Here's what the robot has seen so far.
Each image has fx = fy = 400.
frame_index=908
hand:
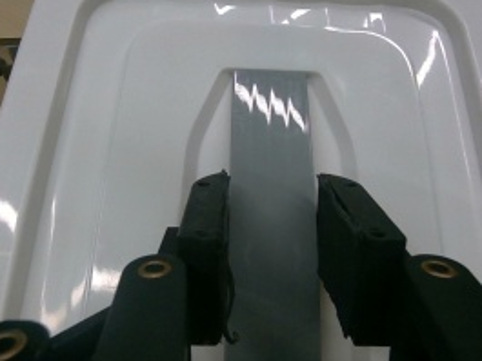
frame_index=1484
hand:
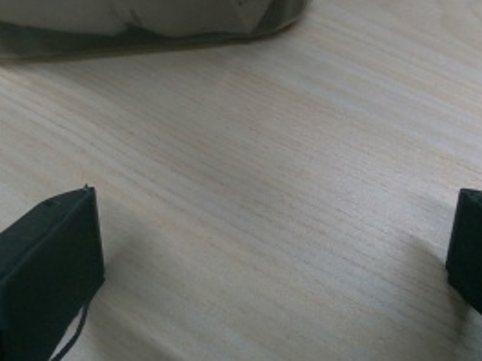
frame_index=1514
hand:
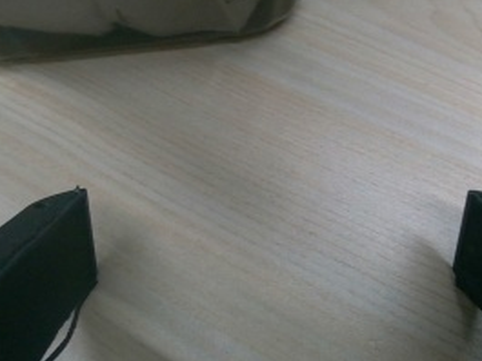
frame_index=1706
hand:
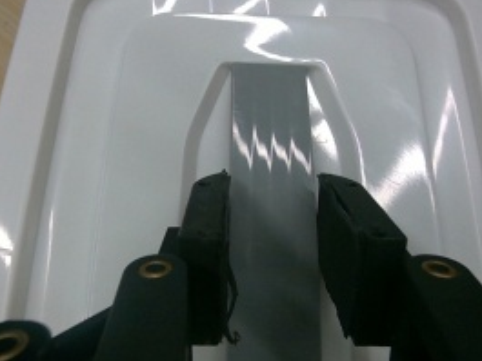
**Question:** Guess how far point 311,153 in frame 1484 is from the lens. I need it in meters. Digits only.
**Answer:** 0.115

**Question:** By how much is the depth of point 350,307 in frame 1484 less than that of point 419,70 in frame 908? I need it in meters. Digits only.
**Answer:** 0.062

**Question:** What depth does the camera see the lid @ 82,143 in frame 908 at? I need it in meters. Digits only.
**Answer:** 0.138

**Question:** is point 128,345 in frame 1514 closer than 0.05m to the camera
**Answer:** nope

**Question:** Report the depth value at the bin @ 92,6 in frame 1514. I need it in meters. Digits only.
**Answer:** 0.111

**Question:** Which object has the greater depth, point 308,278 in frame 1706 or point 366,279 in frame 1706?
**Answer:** point 308,278 in frame 1706

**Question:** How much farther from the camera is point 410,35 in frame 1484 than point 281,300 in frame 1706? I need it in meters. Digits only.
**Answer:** 0.044

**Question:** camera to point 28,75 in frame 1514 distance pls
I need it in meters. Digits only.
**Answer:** 0.127

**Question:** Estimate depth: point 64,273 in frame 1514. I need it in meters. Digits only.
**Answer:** 0.072

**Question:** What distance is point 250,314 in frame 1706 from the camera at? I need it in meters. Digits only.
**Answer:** 0.092

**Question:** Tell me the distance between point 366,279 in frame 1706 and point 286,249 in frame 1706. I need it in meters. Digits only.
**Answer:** 0.027

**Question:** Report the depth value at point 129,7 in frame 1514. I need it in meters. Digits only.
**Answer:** 0.114

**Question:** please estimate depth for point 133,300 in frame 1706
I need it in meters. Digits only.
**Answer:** 0.062

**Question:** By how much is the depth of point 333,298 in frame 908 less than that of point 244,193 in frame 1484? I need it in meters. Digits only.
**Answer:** 0.021

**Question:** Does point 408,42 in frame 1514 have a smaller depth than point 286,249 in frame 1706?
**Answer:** nope

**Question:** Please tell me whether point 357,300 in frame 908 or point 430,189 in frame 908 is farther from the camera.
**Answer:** point 430,189 in frame 908

